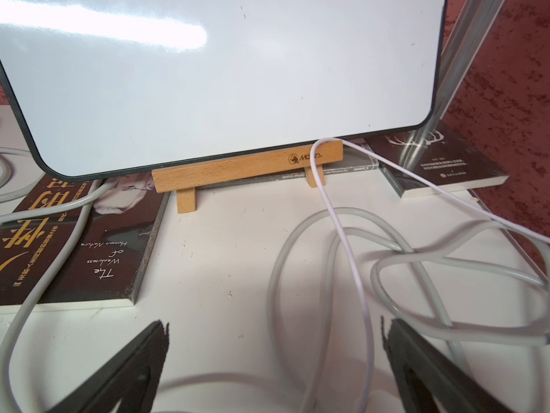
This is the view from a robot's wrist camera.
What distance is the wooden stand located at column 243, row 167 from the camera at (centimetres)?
22.9 centimetres
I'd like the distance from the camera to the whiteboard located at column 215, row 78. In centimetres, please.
21.2 centimetres
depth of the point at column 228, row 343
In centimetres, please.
17.1 centimetres
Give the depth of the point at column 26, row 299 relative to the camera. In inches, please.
6.8 inches
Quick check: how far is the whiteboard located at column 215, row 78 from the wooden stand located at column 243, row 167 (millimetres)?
80 millimetres
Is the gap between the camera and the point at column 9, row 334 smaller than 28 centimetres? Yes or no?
Yes
